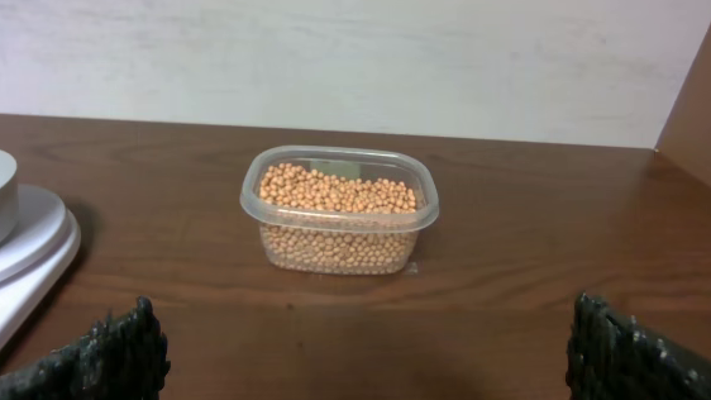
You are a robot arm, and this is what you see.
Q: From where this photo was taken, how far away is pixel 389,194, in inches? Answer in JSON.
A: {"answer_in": 14.8}
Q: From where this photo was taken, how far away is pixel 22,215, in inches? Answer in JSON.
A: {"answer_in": 12.4}
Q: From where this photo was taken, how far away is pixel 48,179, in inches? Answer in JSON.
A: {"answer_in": 18.2}
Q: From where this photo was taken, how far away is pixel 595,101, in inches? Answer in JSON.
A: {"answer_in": 25.3}
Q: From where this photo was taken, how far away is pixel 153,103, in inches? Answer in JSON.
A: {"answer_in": 22.3}
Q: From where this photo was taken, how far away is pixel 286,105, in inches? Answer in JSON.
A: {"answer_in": 23.3}
